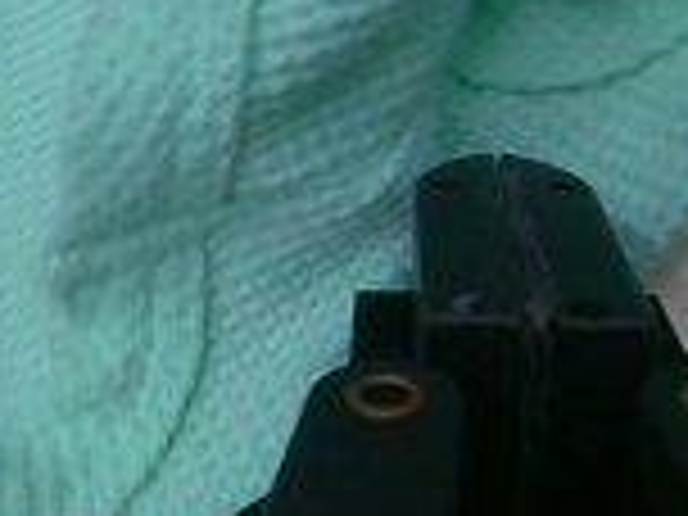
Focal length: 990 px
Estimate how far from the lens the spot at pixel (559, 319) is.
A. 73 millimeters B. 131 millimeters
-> A
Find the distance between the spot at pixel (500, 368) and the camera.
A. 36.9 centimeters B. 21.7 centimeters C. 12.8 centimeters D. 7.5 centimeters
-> D
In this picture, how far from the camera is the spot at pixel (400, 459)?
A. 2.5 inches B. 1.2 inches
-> A
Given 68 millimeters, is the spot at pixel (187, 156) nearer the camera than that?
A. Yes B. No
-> B
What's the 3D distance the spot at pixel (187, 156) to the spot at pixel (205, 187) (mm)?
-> 4 millimeters.
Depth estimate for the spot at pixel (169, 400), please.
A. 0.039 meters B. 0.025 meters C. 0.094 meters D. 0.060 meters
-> C
